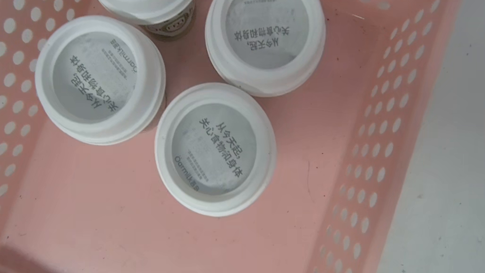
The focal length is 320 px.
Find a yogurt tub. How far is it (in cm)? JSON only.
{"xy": [213, 134], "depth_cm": 18.6}
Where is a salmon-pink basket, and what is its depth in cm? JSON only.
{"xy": [40, 222], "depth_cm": 25.2}
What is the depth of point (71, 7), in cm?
24.9
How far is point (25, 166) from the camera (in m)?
0.25
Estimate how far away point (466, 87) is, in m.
0.27
